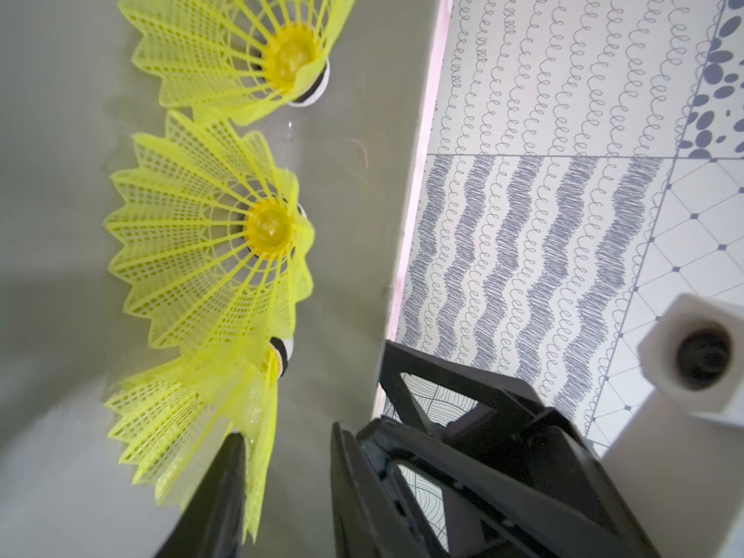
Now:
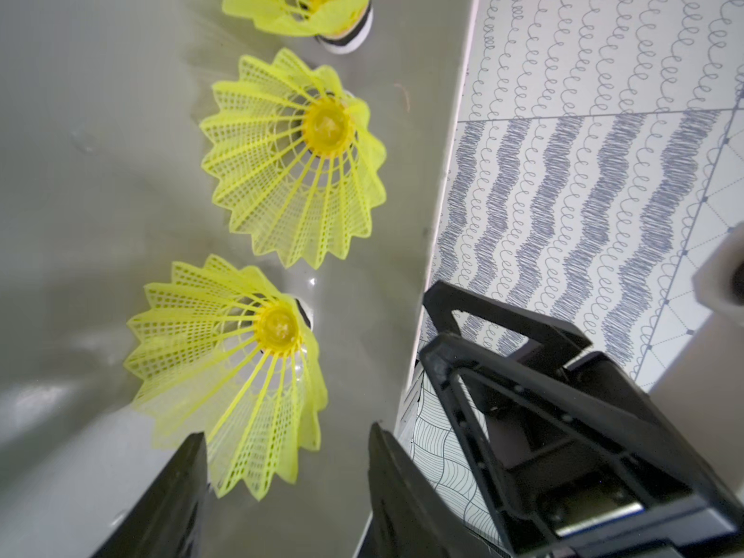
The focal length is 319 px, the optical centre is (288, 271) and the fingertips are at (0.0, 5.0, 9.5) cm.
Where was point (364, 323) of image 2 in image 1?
[324, 379]
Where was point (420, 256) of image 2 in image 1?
[380, 312]
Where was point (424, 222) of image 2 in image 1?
[383, 281]
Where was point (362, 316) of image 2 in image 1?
[322, 371]
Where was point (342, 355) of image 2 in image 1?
[298, 412]
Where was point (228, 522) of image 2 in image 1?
out of view
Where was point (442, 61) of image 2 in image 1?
[400, 119]
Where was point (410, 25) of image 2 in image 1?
[369, 82]
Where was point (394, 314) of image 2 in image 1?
[353, 369]
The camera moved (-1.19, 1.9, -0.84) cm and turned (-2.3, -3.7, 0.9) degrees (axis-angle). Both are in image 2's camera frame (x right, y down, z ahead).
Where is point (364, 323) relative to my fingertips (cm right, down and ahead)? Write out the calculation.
Same point in image 1: (324, 379)
Lens distortion: small
Without the rotation = (324, 379) rotated by (2.3, 3.7, -0.9) degrees = (346, 365)
Shift in y = 365 - 323 = 42 px
Pixels from centre = 365 - 271 = 94 px
Depth = (focal length × move down - pixels from centre × move ahead) / shift = (319 × 1.9 - 94 × (-0.84)) / 42 = (606.1 - (-78.96)) / 42 = 685.06 / 42 = 16.3 cm
Right of the camera ≈ 3.9 cm
Down from the camera ≈ 2.5 cm
Offset = (right, down, depth) - fingertips = (3.9, 2.5, 16.3) - (0.0, 5.0, 9.5) = (3.9, -2.5, 6.8) cm
Would closing now pinch that exact spot? no
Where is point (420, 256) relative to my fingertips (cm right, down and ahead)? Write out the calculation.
Same point in image 1: (380, 312)
Lens distortion: small
Without the rotation = (380, 312) rotated by (2.3, 3.7, -0.9) degrees = (403, 298)
Shift in y = 298 - 256 = 42 px
Pixels from centre = 298 - 271 = 27 px
Depth = (focal length × move down - pixels from centre × move ahead) / shift = (319 × 1.9 - 27 × (-0.84)) / 42 = (606.1 - (-22.68)) / 42 = 628.78 / 42 = 15.0 cm
Right of the camera = (x - centre x) × depth / focal length = (420 - 288) × 15.0 / 319 = 6.2 cm
Down from the camera = (y - centre y) × depth / focal length = (256 - 271) × 15.0 / 319 = -0.7 cm
Offset = (right, down, depth) - fingertips = (6.2, -0.7, 15.0) - (0.0, 5.0, 9.5) = (6.2, -5.7, 5.5) cm
Would closing now pinch that exact spot? no
